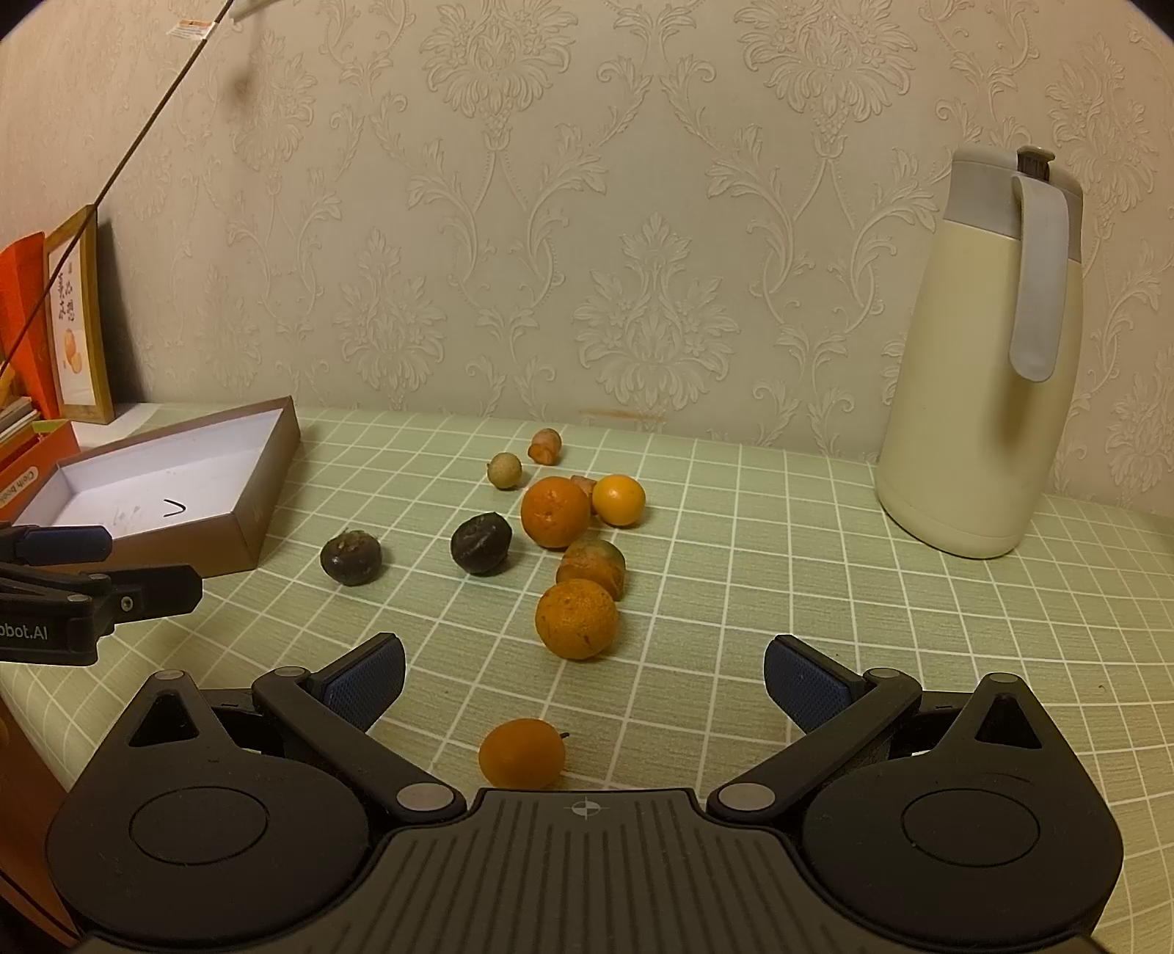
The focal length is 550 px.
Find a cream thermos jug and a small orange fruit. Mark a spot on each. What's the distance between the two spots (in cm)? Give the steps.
Cream thermos jug: at (992, 343), depth ≈ 24.4 cm
Small orange fruit: at (577, 617), depth ≈ 25.4 cm
Gap in the image plane ≈ 28.1 cm
Depth gap = 25.4 - 24.4 = 1.0 cm
Distance = √(gap in the image plane² + depth gap²) = √(28.1² + 1.0²) = 28.1 cm
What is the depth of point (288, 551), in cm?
34.7
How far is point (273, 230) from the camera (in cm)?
47.5
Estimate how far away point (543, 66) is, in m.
0.339
